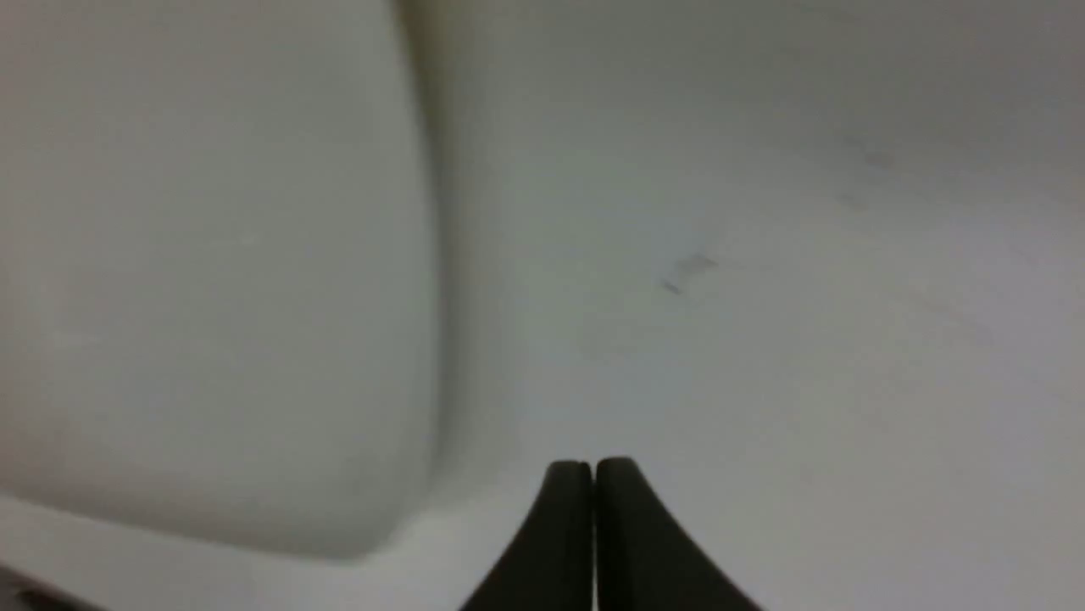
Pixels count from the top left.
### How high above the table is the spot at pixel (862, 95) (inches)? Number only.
0.0

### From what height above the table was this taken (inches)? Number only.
9.0

